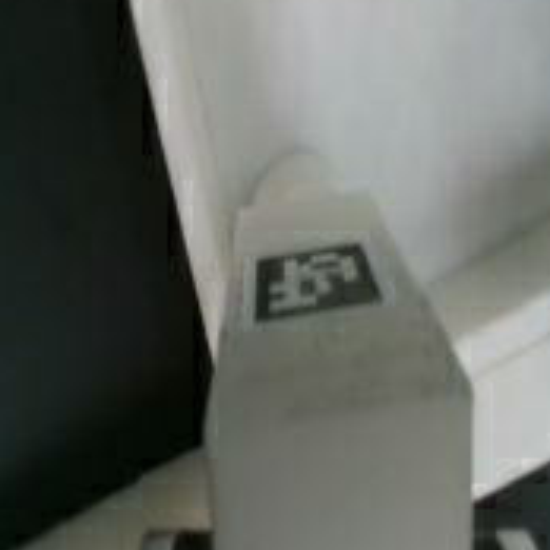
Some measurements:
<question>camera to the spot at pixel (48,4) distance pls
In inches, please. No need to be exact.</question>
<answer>It's about 5 in away.</answer>
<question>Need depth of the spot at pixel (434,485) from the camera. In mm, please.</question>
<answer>I'd say 63 mm.</answer>
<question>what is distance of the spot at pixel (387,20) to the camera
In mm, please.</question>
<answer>Maybe 137 mm.</answer>
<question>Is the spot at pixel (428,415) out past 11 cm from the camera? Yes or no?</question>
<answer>no</answer>
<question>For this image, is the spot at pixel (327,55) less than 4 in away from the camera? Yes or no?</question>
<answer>no</answer>
